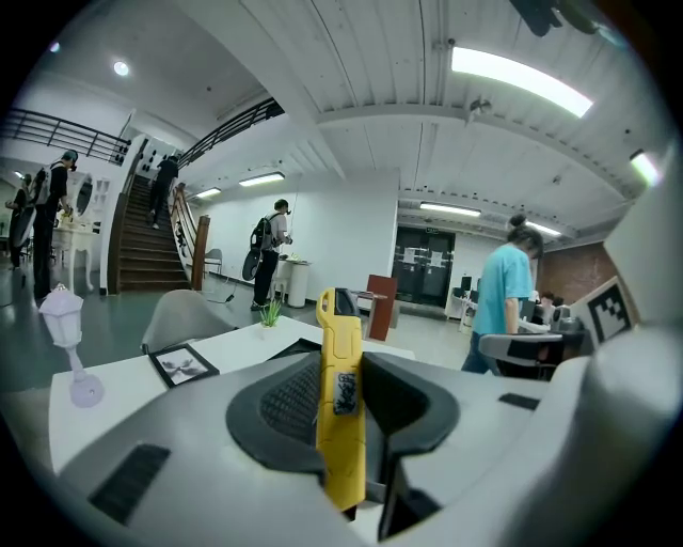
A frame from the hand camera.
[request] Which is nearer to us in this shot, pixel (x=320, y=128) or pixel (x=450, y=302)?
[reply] pixel (x=320, y=128)
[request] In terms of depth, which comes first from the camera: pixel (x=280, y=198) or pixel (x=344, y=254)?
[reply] pixel (x=344, y=254)
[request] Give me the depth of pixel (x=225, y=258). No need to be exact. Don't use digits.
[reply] three hundred eighty-two centimetres
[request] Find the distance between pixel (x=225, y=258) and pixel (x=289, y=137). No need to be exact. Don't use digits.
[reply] three hundred forty-one centimetres
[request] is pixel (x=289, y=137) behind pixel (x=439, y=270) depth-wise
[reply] no
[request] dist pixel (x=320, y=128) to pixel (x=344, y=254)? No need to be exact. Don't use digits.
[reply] one hundred ninety-four centimetres
